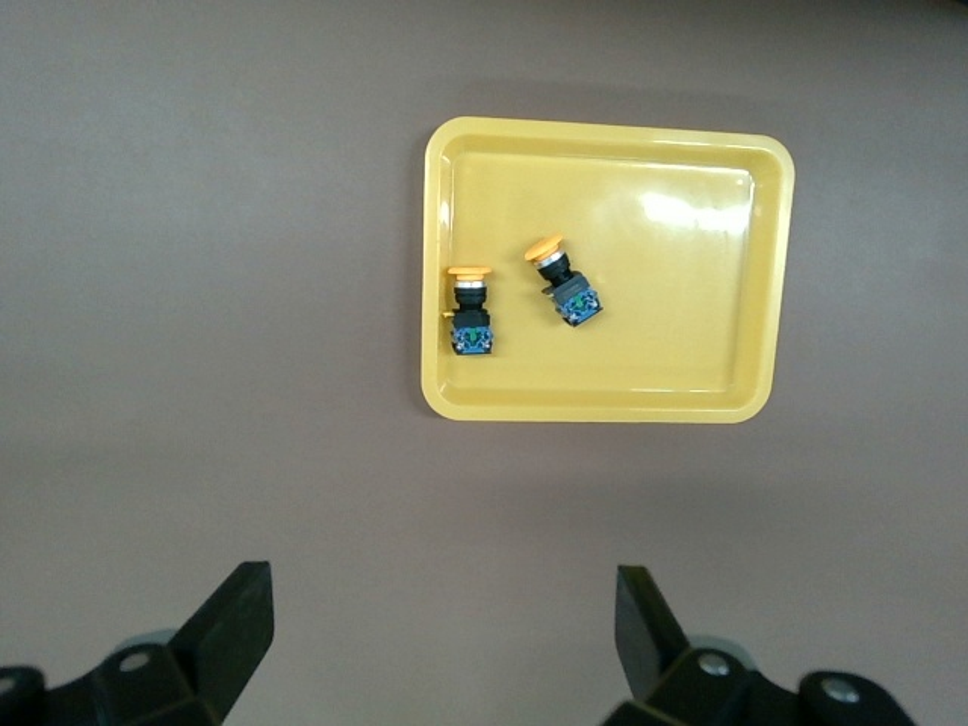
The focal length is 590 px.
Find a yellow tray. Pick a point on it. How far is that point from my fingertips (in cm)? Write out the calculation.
Where the fingertips would meet: at (449, 578), depth ≈ 16.4 cm
Yellow tray: at (670, 218), depth ≈ 55.2 cm
Forward = object depth - fingertip depth = 55.2 - 16.4 = 38.8 cm
Right of the fingertips ≈ 18.4 cm
Down from the fingertips ≈ -19.9 cm
Straight-line distance = √(forward² + right² + down²) = √(38.8² + 18.4² + (-19.9)²) = 47.3 cm
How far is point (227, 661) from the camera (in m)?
0.124
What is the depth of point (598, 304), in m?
0.535
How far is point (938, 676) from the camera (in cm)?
66.8
